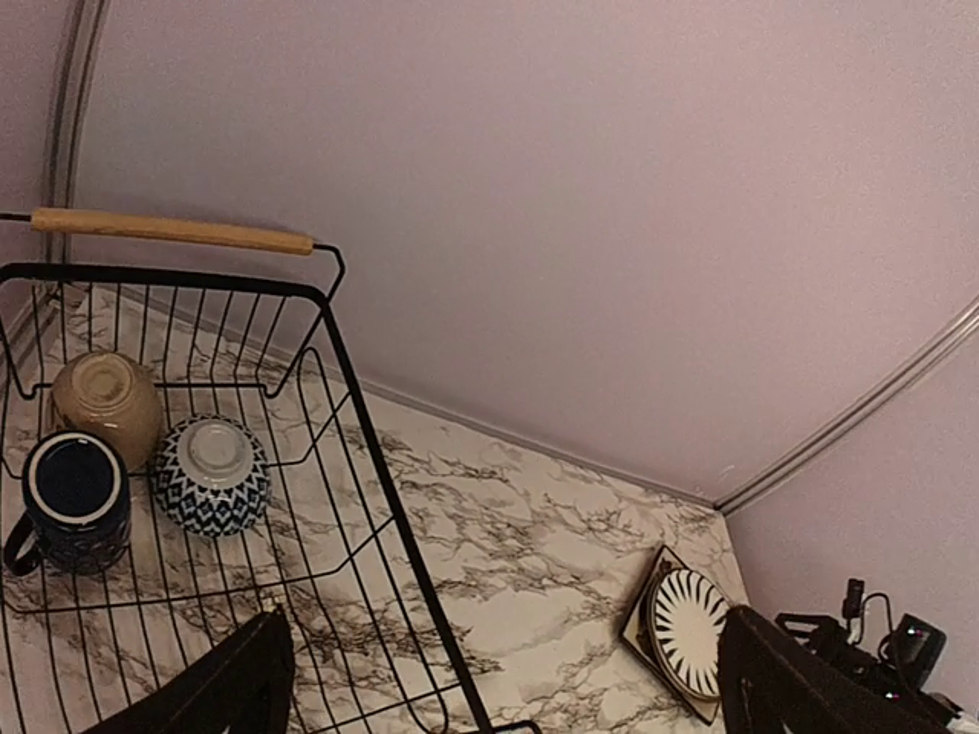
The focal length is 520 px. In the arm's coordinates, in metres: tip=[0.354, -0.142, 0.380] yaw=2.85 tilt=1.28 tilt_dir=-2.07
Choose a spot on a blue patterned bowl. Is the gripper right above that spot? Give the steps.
Blue patterned bowl: pixel (211, 485)
Going straight down, the gripper lands at: (250, 726)
Error right in the picture ≈ -0.080 m
Error up in the picture ≈ 0.174 m
Picture right, in the arm's axes = (cos(yaw), sin(yaw)) = (cos(2.85), sin(2.85)) = (-0.958, 0.287)
Picture up, in the arm's axes = (-sin(yaw), cos(yaw)) = (-0.287, -0.958)
Move = error right × picture right + error up × picture up = -0.080 × (-0.958, 0.287) + 0.174 × (-0.287, -0.958) = (0.027, -0.190) m
Target = tip + move = (0.354, -0.142) + (0.027, -0.190) = (0.381, -0.332) m
Length of the move = √(0.027² + (-0.190)²) = 0.192 m
Lined up (within 0.02 m)? 0.192 ≥ 0.02, so no
